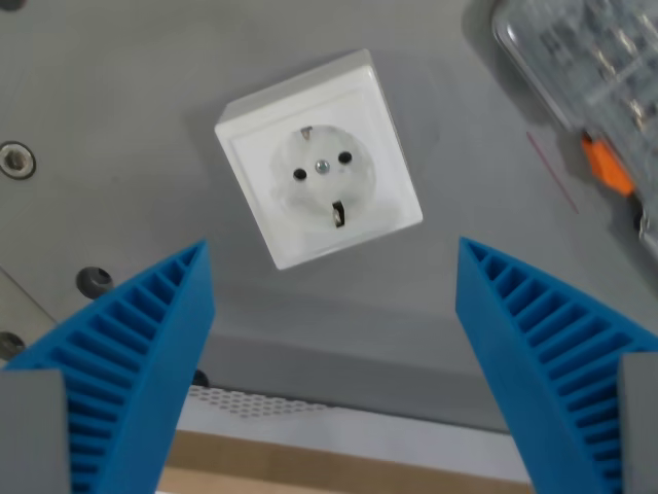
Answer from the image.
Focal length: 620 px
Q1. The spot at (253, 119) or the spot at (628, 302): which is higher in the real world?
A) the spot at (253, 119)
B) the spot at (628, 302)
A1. A

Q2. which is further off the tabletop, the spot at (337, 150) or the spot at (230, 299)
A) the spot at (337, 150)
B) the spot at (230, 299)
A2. A

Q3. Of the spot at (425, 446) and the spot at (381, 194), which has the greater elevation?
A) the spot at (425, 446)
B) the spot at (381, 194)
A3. B

